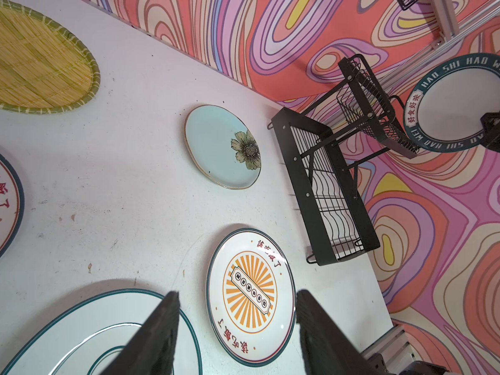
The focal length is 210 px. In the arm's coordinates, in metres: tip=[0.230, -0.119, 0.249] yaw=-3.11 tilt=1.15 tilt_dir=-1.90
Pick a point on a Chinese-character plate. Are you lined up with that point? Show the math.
Chinese-character plate: pixel (250, 291)
Where the gripper would land if lowered vertically: (121, 316)
Gap right in the picture ~ 0.203 m
Gap up in the picture ~ 0.039 m
Picture right, in the arm's axes = (cos(yaw), sin(yaw)) = (cos(-3.11), sin(-3.11)) = (-1.000, -0.032)
Picture up, in the arm's axes = (-sin(yaw), cos(yaw)) = (0.032, -1.000)
Move = gap right * picture right + gap up * picture up = 0.203 * (-1.000, -0.032) + 0.039 * (0.032, -1.000) = (-0.202, -0.045) m
Target = tip + move = (0.230, -0.119) + (-0.202, -0.045) = (0.028, -0.164) m
Distance to move = sqrt((-0.202)**2 + (-0.045)**2) = 0.207 m
Lined up (within 0.02 m)? 0.207 >= 0.02, so no
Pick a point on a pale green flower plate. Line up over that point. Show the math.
Pale green flower plate: pixel (222, 147)
Where the gripper would land if lowered vertically: (121, 316)
Gap right in the picture ~ 0.132 m
Gap up in the picture ~ 0.312 m
Picture right, in the arm's axes = (cos(yaw), sin(yaw)) = (cos(-3.11), sin(-3.11)) = (-1.000, -0.032)
Picture up, in the arm's axes = (-sin(yaw), cos(yaw)) = (0.032, -1.000)
Move = gap right * picture right + gap up * picture up = 0.132 * (-1.000, -0.032) + 0.312 * (0.032, -1.000) = (-0.122, -0.316) m
Target = tip + move = (0.230, -0.119) + (-0.122, -0.316) = (0.108, -0.435) m
Distance to move = sqrt((-0.122)**2 + (-0.316)**2) = 0.339 m
Already lined up (within 0.02 m)? 0.339 >= 0.02, so no
